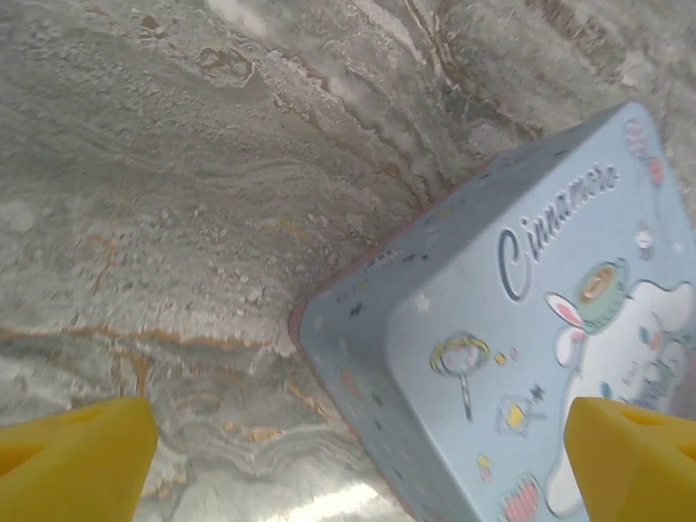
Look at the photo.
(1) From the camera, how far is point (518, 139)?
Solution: 25.7 cm
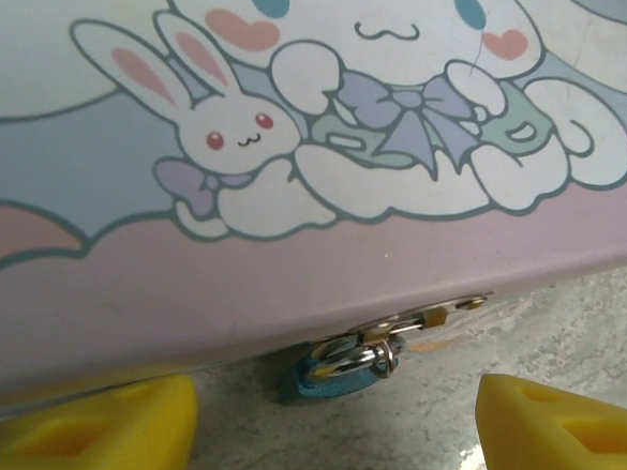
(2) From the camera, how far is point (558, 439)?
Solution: 6.1 cm
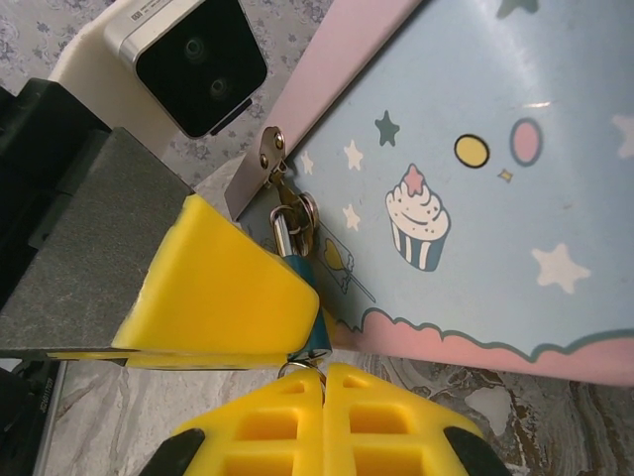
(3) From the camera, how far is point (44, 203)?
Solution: 10.0 cm
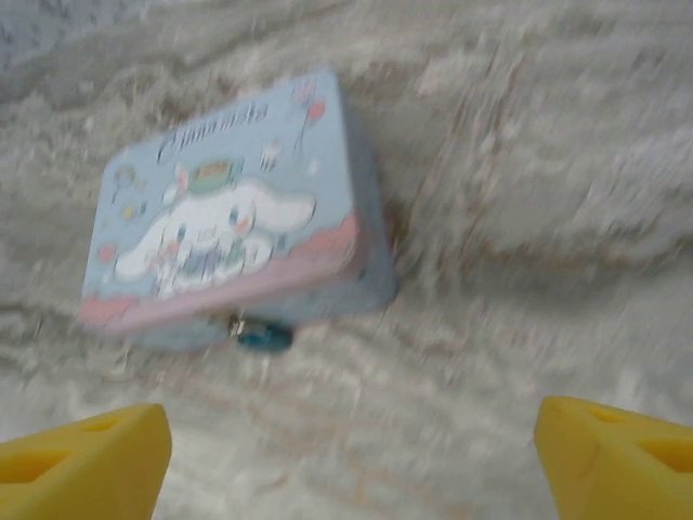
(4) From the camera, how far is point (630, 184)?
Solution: 22.8 cm
